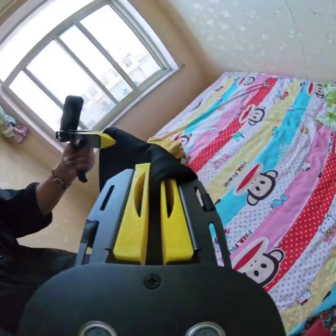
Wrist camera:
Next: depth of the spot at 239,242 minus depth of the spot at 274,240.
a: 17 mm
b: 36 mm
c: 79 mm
c
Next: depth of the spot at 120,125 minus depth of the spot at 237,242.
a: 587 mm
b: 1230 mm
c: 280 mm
b
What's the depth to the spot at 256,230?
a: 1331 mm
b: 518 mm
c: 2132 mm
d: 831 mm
b
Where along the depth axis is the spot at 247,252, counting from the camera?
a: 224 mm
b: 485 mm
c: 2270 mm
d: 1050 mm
b
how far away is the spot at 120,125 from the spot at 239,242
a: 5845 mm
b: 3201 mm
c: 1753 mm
c
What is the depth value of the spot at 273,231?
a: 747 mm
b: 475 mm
b
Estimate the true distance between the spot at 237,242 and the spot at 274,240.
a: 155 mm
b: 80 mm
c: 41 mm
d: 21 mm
a
